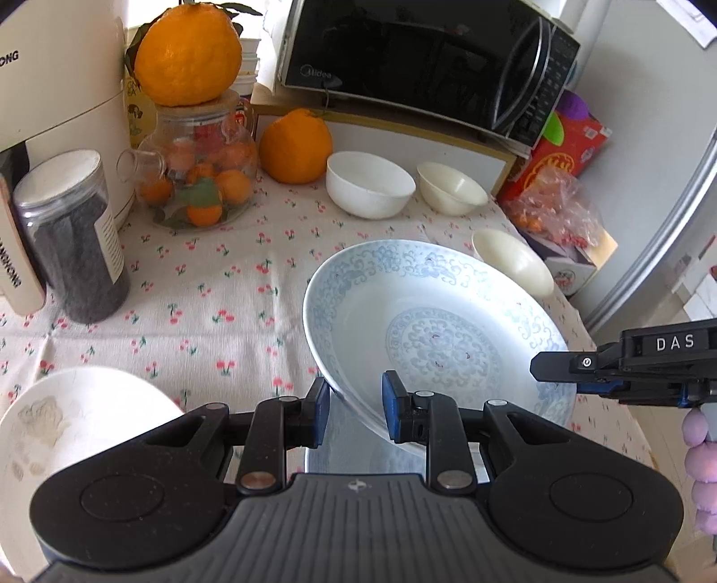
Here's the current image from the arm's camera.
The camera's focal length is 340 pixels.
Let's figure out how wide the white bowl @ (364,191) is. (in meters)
My estimate is 0.10 meters.

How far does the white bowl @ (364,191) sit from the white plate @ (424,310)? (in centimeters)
approx 19 centimeters

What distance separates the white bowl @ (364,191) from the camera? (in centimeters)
Roughly 35 centimeters.

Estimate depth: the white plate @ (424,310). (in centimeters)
Looks like 22 centimeters.

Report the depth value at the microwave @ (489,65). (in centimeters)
Around 38 centimeters.

